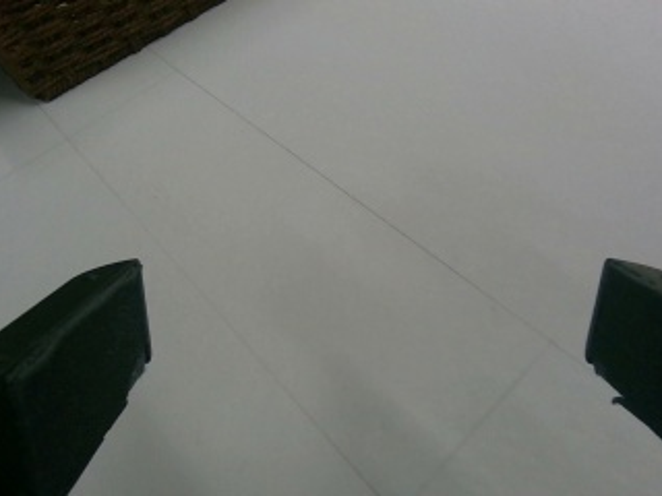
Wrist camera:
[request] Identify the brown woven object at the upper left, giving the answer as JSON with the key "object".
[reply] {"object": "basket"}
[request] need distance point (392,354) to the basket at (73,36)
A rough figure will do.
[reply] About 32 centimetres.
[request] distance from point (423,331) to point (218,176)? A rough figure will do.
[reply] About 15 centimetres.
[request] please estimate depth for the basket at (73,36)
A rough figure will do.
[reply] About 32 centimetres.
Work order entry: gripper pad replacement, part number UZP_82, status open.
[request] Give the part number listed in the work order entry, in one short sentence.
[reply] The part number is UZP_82.
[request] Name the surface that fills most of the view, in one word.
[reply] Floor
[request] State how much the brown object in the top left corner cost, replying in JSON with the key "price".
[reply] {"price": "can't tell from the photo"}
